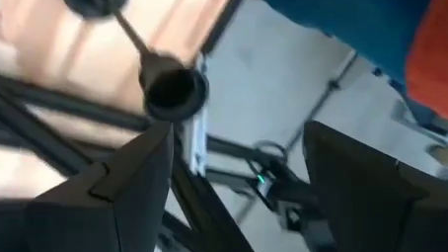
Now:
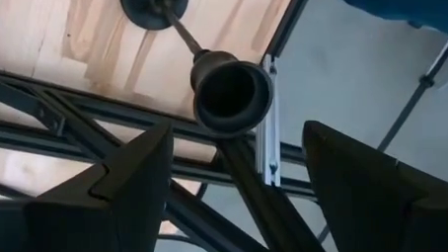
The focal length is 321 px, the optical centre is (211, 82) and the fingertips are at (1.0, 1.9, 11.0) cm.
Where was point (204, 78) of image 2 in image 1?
[154, 78]
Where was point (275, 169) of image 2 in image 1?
[201, 160]
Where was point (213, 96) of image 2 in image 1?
[159, 94]
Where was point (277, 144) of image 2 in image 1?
[204, 136]
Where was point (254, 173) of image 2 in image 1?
[182, 163]
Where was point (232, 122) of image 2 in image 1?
[172, 116]
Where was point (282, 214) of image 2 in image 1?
[207, 202]
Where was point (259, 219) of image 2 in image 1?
[185, 206]
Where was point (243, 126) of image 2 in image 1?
[180, 119]
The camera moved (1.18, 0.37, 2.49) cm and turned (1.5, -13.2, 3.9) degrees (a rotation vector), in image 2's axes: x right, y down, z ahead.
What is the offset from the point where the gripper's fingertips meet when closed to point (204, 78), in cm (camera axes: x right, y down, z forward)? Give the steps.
Same point in image 1: (154, 78)
Lens distortion: small
Corrected for the turn = (154, 78) rotated by (-1.5, 13.2, -3.9) degrees = (229, 88)
Disparity in x = 229 − 204 = 25 px
Pixels from centre = 229 − 211 = 18 px
Depth = (focal length × move right − pixels from centre × move ahead) ÷ disparity = (321 × 1.18 − 18 × 2.49) ÷ 25 = (378.78 − 44.82) ÷ 25 = 333.96 ÷ 25 = 13.4 cm
Right of the camera = (x − centre x) × depth ÷ focal length = (204 − 211) × 13.4 ÷ 321 = -0.3 cm
Down from the camera = (y − centre y) × depth ÷ focal length = (78 − 82) × 13.4 ÷ 321 = -0.2 cm
Offset = (right, down, depth) − fingertips = (-0.3, -0.2, 13.4) − (1.0, 1.9, 11.0) = (-1.3, -2.1, 2.4) cm
Between the fingers? no
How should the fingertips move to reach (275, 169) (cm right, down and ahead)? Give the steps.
Same point in image 1: (201, 160)
Lens distortion: small
Corrected for the turn = (201, 160) rotated by (-1.5, 13.2, -3.9) degrees = (282, 169)
Disparity in x = 282 − 275 = 7 px, too small to triangulate
Depth ≈ 34.9 cm
Right of the camera = (x − centre x) × depth ÷ focal length = (275 − 211) × 34.9 ÷ 321 = 7.0 cm
Down from the camera = (y − centre y) × depth ÷ focal length = (169 − 82) × 34.9 ÷ 321 = 9.5 cm
Offset = (right, down, depth) − fingertips = (7.0, 9.5, 34.9) − (1.0, 1.9, 11.0) = (6.0, 7.6, 23.9) cm
Between the fingers? no
